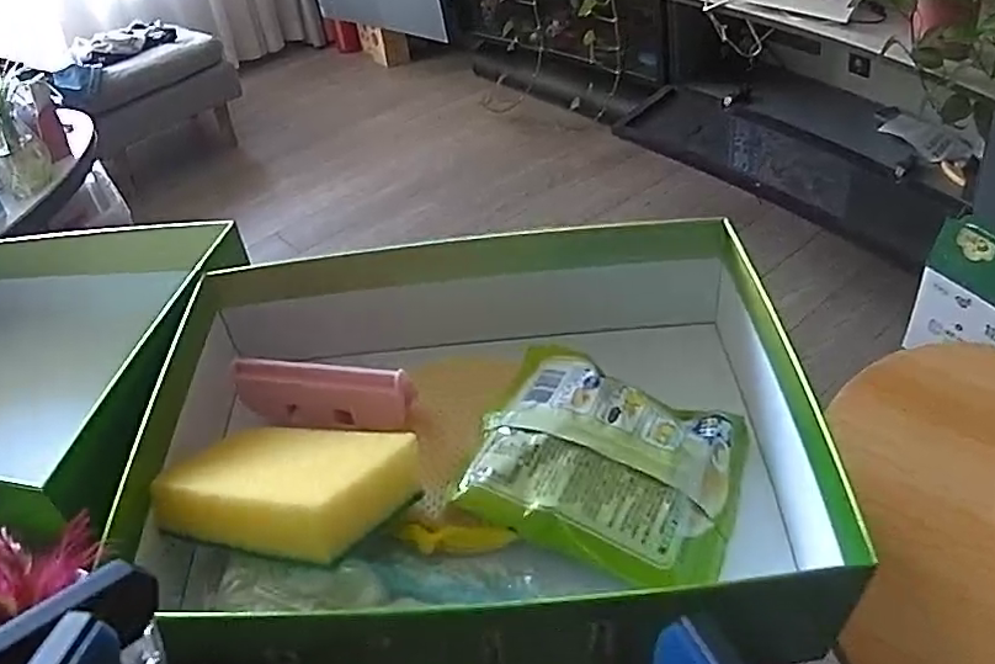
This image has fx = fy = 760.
What's the 3D distance the green snack packet at (x=586, y=467) to the yellow sponge at (x=278, y=489) in cm? Roughly is fine.
=> 12 centimeters
Give the true size of the green snack packet at (x=586, y=467) along its longest axis. I need it in cm. Roughly is fine.
=> 12 centimeters
Looking at this photo, what's the depth of the green snack packet at (x=586, y=467) in cm? Roughly is fine.
=> 30 centimeters
From the camera, how far is the pink clip at (x=293, y=394) in cm? Roughly is fine.
=> 36 centimeters
